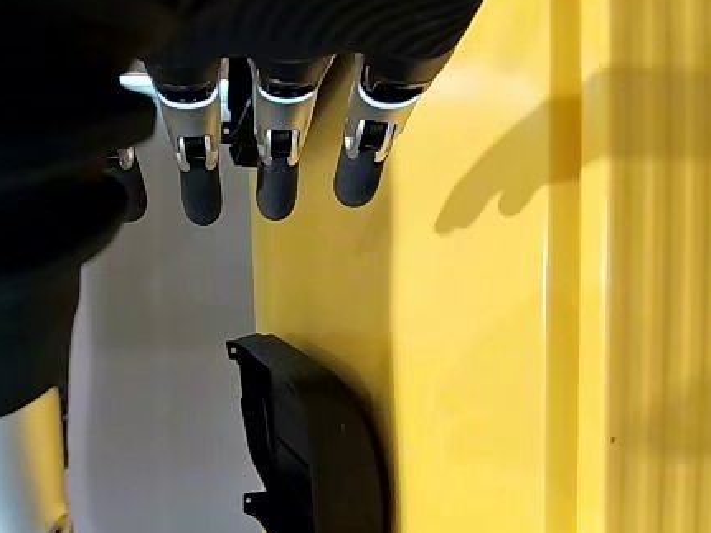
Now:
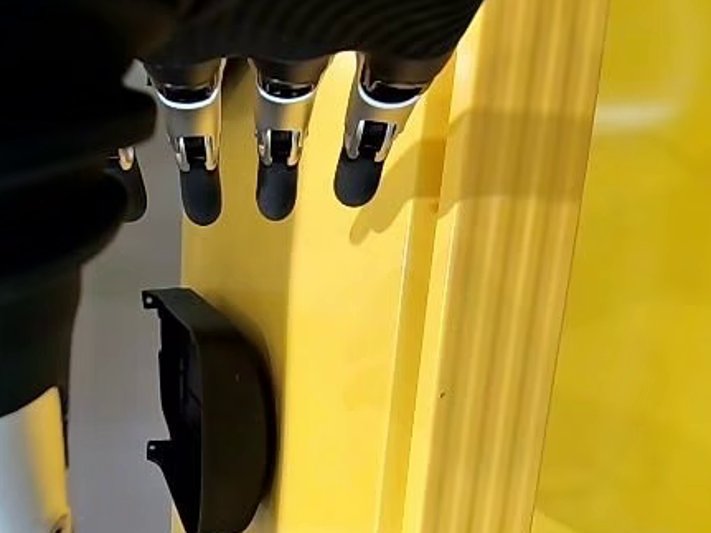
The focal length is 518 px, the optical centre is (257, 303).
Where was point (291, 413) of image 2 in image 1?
[407, 462]
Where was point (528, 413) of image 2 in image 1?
out of view
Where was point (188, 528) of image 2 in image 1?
out of view
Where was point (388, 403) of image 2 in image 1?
[539, 451]
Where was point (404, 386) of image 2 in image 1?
[558, 432]
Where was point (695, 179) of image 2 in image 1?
out of view
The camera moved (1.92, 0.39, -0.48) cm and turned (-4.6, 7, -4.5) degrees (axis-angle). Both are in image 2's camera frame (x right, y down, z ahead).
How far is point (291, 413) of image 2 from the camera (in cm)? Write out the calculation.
Match in image 1: (407, 462)
Lens distortion: small
Without the rotation = (407, 462) rotated by (4.6, -7, 4.5) degrees = (327, 422)
Shift in x = 327 - 291 = 36 px
Pixels from centre = 327 - 257 = 70 px
Depth = (focal length · move right - pixels from centre · move ahead) / shift = (518 · 1.92 - 70 · (-0.48)) / 36 = (994.56 - (-33.6)) / 36 = 1028.16 / 36 = 28.6 cm
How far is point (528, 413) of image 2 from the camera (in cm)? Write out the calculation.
Match in image 1: out of view, so can't triangulate
Depth ≈ 16.9 cm
